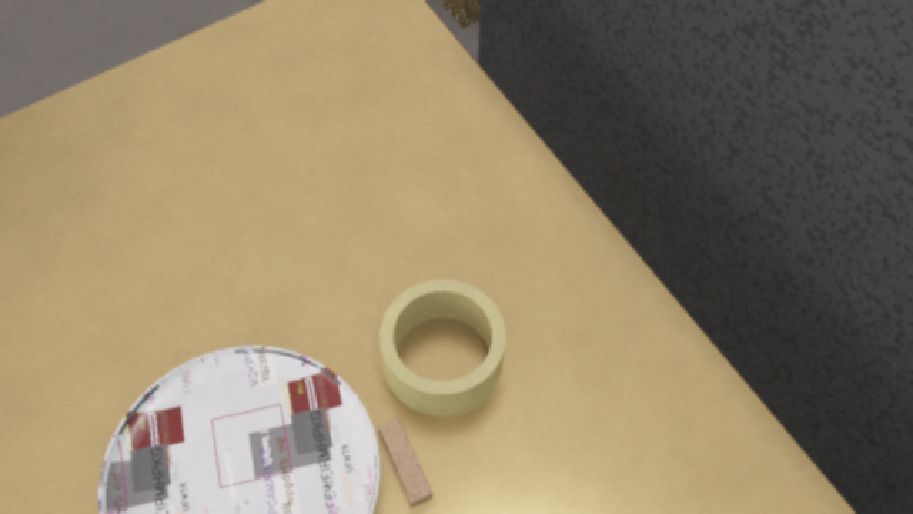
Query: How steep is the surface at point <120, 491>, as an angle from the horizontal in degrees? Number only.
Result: 19
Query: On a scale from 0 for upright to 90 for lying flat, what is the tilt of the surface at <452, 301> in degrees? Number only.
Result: 0
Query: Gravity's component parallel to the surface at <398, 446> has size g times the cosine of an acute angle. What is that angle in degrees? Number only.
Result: 89
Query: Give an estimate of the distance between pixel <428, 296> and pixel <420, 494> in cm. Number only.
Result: 15
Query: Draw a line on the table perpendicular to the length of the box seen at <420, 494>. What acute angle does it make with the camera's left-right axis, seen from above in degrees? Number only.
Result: 26
